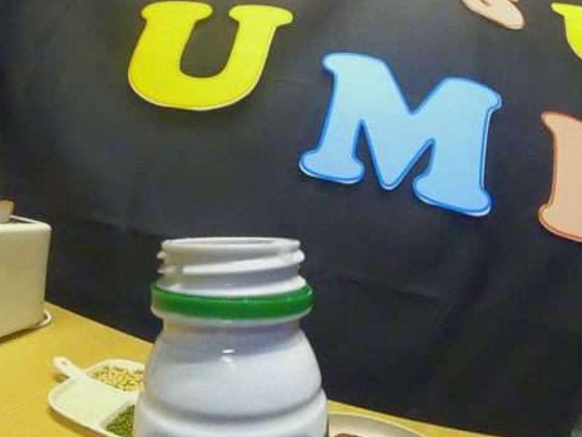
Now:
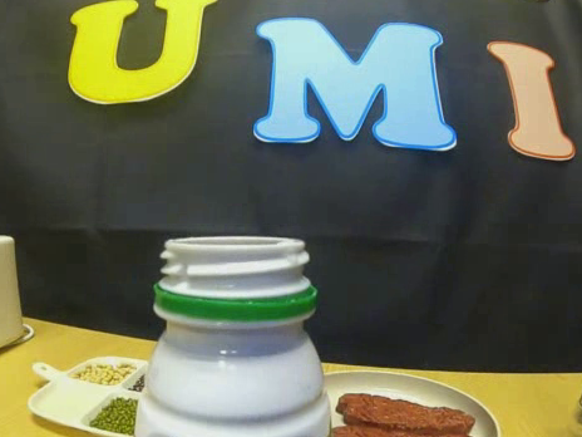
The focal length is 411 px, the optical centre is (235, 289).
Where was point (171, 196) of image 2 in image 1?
[206, 210]
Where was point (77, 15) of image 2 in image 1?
[149, 9]
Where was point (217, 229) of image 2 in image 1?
hidden
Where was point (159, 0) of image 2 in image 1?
[234, 10]
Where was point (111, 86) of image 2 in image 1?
[169, 88]
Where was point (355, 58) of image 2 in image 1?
[412, 107]
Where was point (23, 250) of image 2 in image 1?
[57, 239]
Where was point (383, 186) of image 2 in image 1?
[411, 240]
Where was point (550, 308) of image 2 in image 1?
[538, 376]
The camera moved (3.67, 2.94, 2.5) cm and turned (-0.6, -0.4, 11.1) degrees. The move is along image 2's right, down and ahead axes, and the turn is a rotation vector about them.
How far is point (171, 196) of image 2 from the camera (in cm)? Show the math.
Match in image 1: (206, 210)
Lens distortion: too large to triangulate
Depth ≈ 68.5 cm
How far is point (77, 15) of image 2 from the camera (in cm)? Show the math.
Match in image 1: (149, 9)
Lens distortion: too large to triangulate
Depth ≈ 65.0 cm
